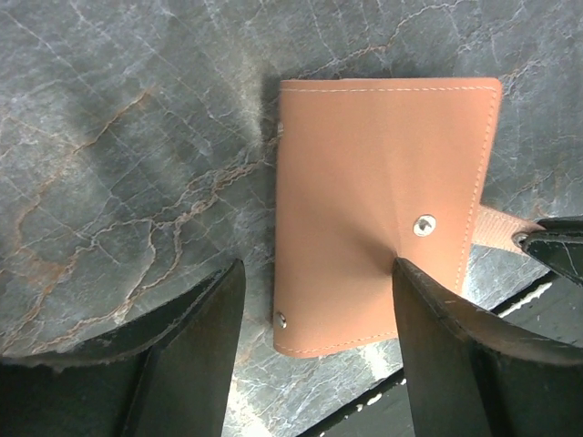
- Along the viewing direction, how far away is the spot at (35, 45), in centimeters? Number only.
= 11.2
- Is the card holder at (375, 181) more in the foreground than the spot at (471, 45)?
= yes
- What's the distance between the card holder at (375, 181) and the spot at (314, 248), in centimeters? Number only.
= 3.2
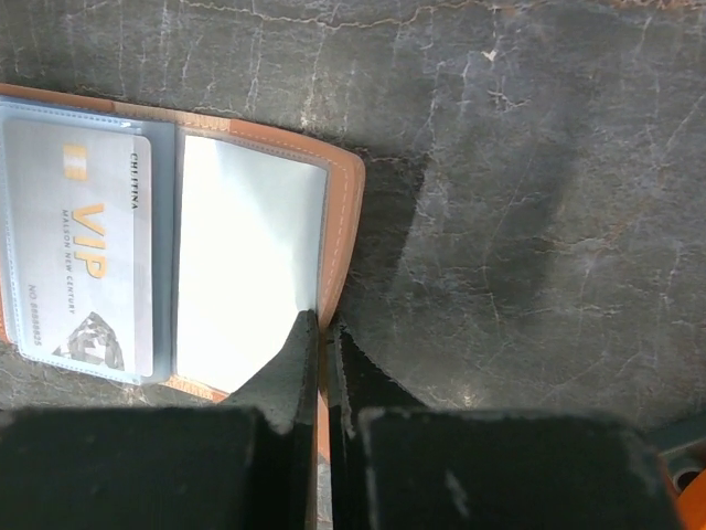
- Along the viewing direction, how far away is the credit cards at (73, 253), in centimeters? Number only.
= 16.2
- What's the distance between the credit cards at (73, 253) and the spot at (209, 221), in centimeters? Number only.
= 5.1
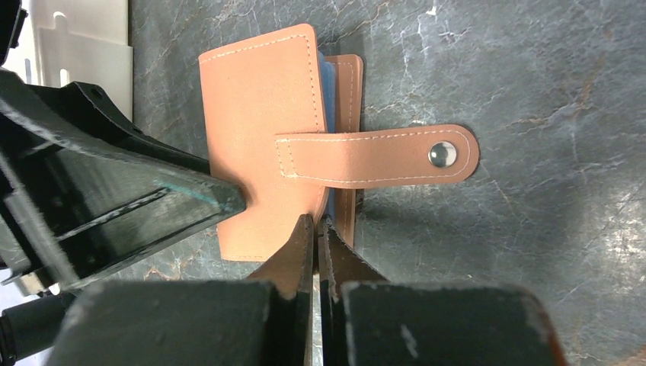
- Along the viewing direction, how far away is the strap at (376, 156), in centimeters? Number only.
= 12.6
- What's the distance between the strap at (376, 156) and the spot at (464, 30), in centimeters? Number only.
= 5.3
